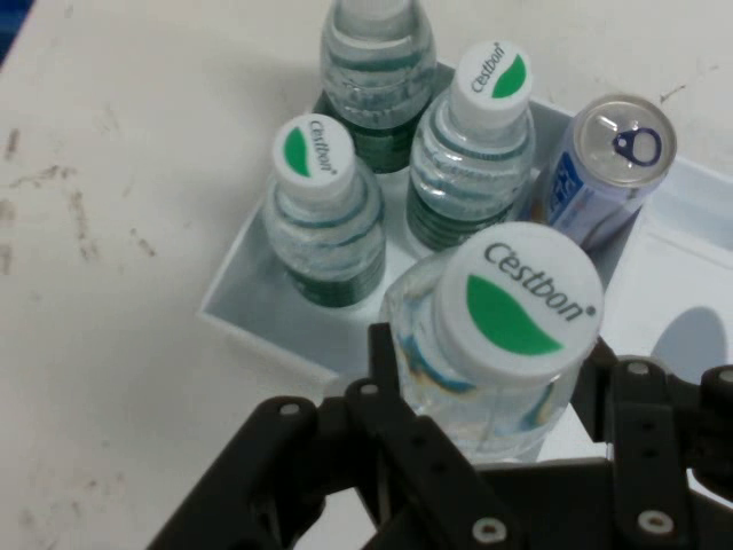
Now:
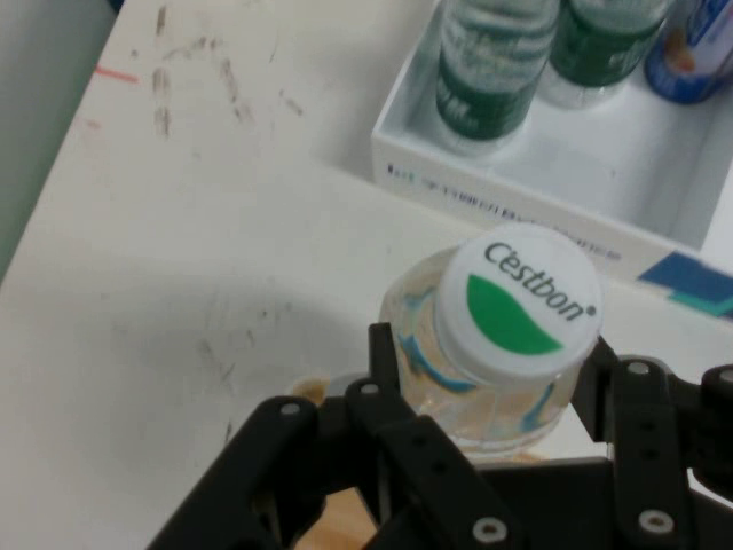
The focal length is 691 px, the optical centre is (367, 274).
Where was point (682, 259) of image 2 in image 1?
hidden
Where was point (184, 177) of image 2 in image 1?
[20, 322]
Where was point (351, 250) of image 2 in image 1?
[192, 413]
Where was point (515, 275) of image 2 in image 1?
moved
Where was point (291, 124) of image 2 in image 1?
[141, 267]
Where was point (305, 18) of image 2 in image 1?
[167, 149]
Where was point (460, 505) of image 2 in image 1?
on the gripper
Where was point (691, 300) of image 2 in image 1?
hidden
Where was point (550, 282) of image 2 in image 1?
moved
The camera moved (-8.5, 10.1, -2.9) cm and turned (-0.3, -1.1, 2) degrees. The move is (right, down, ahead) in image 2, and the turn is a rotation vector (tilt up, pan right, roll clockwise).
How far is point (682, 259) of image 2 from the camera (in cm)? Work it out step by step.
Match in image 1: hidden, so can't triangulate
Estimated depth ≈ 37.7 cm
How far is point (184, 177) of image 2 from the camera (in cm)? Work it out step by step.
Match in image 1: (20, 322)
Lens distortion: small
Corrected for the turn = (20, 322) rotated by (0.3, 1.1, -2) degrees = (38, 330)
Disparity in y = 330 − 177 = 153 px
Pixels from centre = 330 − 274 = 56 px
Depth = (focal length × move down − pixels from centre × move ahead) / disparity = (691 × 10.1 − 56 × (-2.9)) / 153 = (6979.1 − (-162.4)) / 153 = 7141.5 / 153 = 46.7 cm
